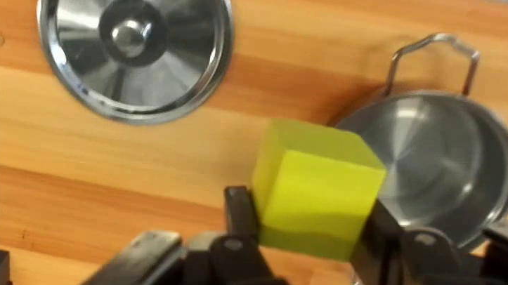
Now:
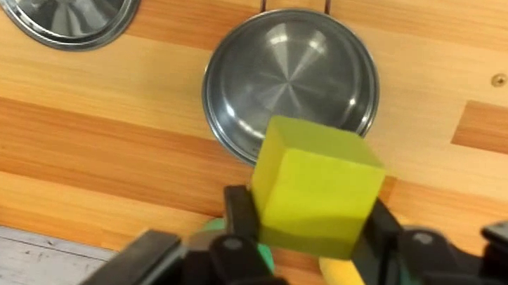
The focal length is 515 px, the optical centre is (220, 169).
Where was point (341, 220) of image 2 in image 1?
moved
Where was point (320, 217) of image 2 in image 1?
moved
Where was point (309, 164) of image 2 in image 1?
moved
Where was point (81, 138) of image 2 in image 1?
[142, 219]
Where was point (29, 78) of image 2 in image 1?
[82, 153]
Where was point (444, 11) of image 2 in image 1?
out of view
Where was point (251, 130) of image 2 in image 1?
hidden
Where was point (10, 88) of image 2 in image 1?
[58, 164]
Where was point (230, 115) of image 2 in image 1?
hidden
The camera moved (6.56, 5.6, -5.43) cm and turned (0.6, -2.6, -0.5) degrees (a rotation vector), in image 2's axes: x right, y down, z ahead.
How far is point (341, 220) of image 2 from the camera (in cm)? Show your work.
In image 1: it moved, so can't triangulate
Estimated depth ≈ 14.8 cm
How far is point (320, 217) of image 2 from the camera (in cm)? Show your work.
In image 1: it moved, so can't triangulate
Estimated depth ≈ 14.8 cm
